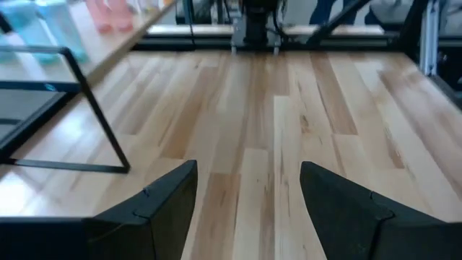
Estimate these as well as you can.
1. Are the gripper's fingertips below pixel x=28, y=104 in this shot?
Yes.
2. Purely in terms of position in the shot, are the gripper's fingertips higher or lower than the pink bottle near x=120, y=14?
Lower.
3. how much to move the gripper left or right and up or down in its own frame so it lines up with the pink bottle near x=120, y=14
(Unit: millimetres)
176 millimetres to the left, 102 millimetres up.
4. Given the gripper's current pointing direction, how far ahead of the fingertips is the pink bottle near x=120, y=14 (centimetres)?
28.3 centimetres.
